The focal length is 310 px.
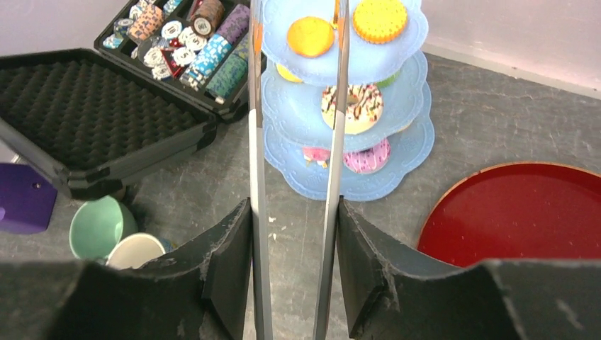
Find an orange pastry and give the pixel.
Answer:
(310,35)

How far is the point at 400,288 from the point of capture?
58 mm

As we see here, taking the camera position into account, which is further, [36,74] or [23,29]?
[23,29]

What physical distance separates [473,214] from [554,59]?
0.828ft

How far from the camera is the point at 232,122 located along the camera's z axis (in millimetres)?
500

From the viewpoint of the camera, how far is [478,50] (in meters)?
0.471

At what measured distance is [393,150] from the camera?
1.436ft

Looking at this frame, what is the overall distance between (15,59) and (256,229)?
0.586m

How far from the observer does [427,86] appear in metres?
0.436

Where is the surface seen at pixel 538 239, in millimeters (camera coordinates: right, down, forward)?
(297, 84, 377)

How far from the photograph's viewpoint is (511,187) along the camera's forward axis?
15.75 inches

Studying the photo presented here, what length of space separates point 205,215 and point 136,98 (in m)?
0.220

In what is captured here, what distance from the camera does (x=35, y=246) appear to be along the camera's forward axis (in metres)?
0.506

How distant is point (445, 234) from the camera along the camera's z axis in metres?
0.396

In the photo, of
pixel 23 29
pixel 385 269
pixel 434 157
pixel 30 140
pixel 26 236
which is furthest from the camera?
pixel 23 29

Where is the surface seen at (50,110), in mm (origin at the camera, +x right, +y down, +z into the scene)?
(-342, -83, 418)

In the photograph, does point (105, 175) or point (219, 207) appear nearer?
point (105, 175)

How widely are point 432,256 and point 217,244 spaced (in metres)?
0.368
